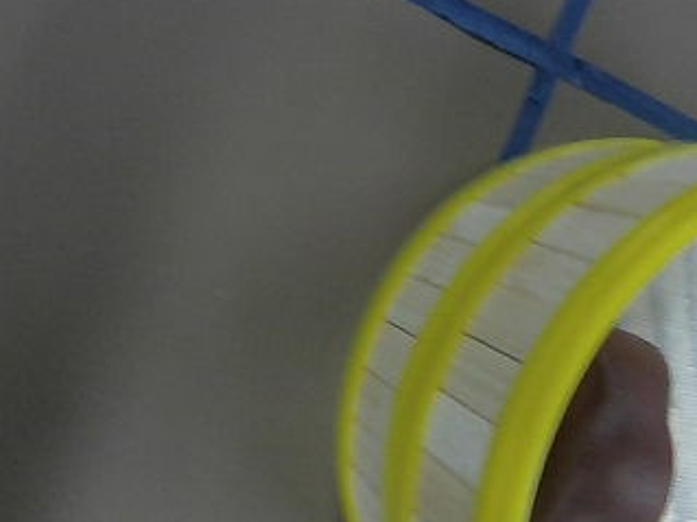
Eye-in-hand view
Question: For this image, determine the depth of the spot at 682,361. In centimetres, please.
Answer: 30.7cm, roughly.

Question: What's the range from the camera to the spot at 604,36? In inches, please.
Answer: Estimated at 15.0in.

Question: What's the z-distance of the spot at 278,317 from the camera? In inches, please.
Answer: I'd estimate 14.1in.

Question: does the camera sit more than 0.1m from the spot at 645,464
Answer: yes

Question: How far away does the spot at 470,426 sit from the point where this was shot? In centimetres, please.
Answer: Its depth is about 27.0cm.

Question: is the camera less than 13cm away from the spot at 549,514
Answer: no

